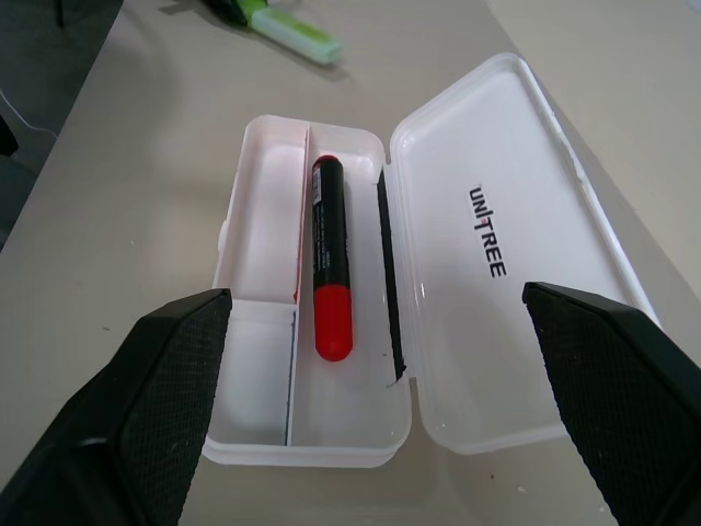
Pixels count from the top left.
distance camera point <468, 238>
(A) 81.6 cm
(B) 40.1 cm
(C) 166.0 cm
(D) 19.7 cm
D
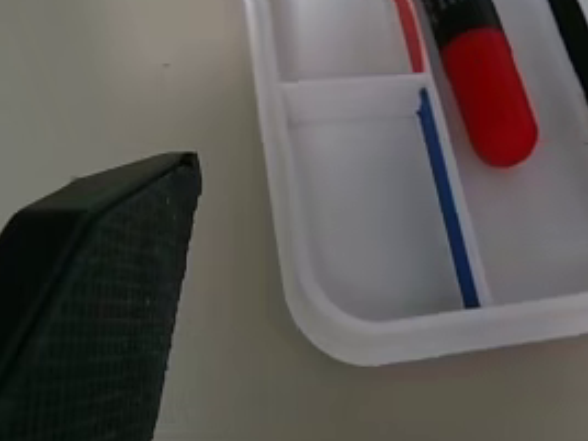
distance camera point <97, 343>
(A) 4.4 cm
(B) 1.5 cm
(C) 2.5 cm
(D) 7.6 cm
D
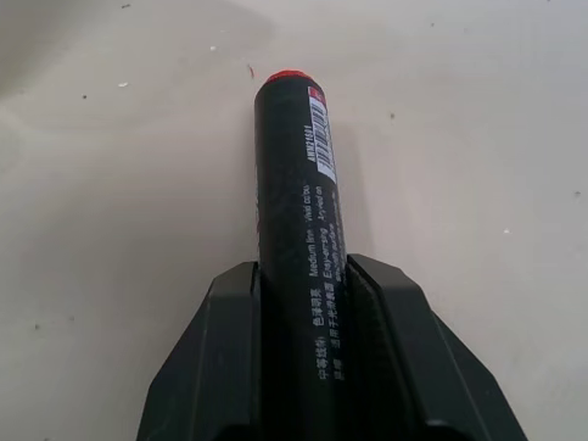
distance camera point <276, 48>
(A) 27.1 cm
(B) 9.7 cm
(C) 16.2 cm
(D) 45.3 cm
C
